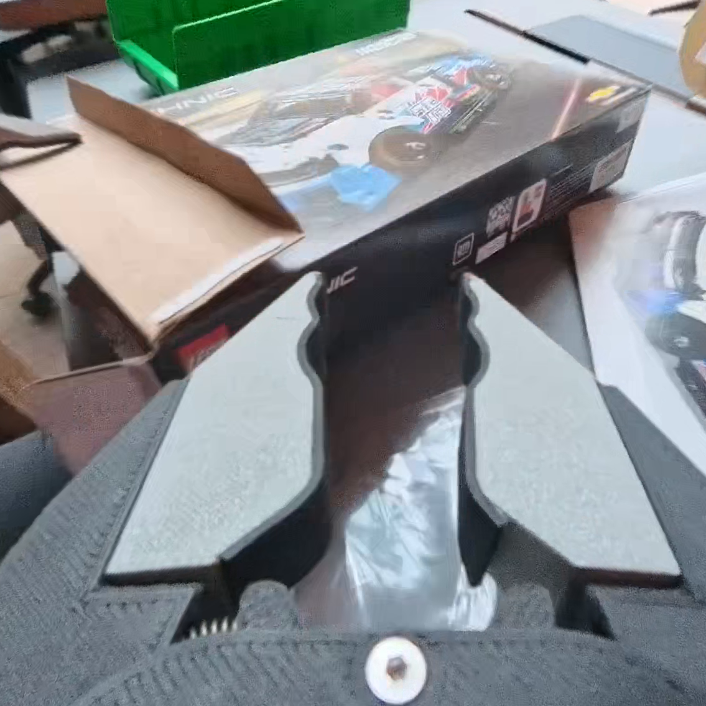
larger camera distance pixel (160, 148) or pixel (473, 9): pixel (473, 9)
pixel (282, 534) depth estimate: 2.8in
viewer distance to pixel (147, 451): 3.3in
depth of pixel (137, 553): 2.7in
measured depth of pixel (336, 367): 12.2in
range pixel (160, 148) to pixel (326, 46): 13.8in
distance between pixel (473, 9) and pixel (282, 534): 33.0in
